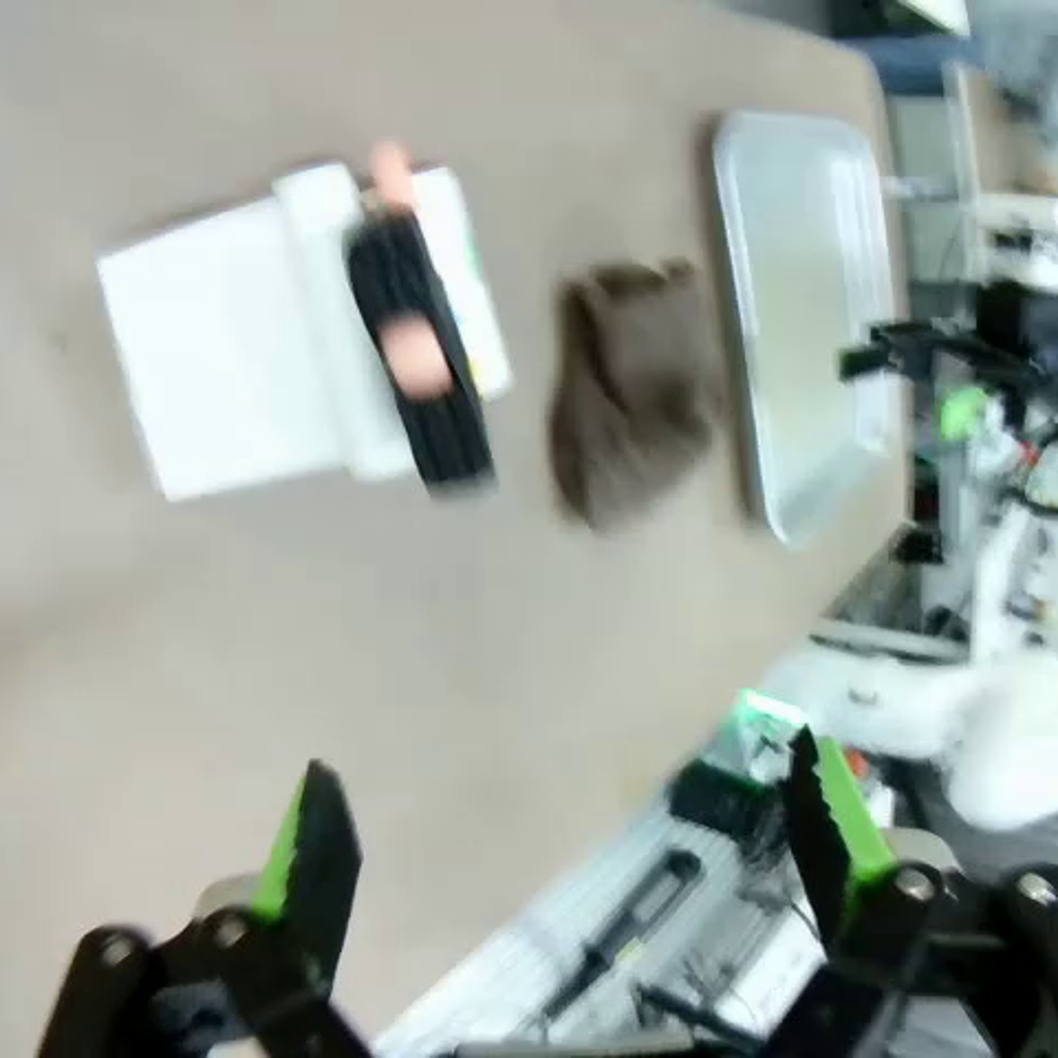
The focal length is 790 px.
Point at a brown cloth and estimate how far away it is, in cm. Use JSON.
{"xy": [638, 406], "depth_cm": 47.6}
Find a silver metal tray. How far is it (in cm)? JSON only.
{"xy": [796, 177], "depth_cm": 66.5}
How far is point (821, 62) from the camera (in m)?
0.689
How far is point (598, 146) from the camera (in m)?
0.461
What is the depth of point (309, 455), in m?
0.286
